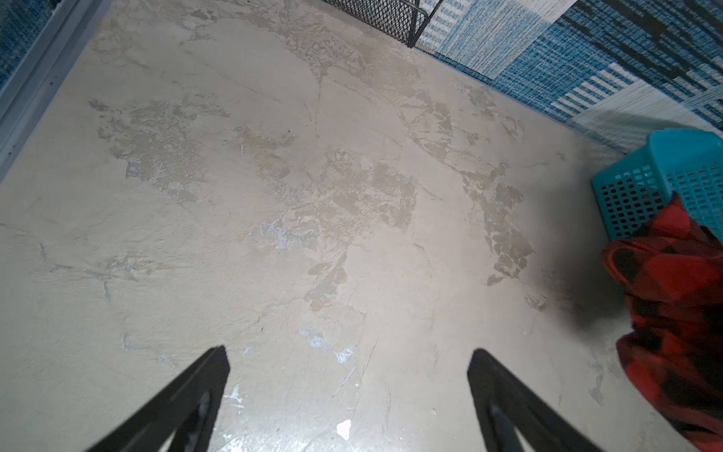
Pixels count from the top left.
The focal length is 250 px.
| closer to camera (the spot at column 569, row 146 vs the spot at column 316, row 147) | The spot at column 316, row 147. |
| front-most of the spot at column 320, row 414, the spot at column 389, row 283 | The spot at column 320, row 414. |
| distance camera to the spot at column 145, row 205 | 10.4 inches. |
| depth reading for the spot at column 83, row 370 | 8.8 inches. |
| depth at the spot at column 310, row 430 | 10.5 inches. |
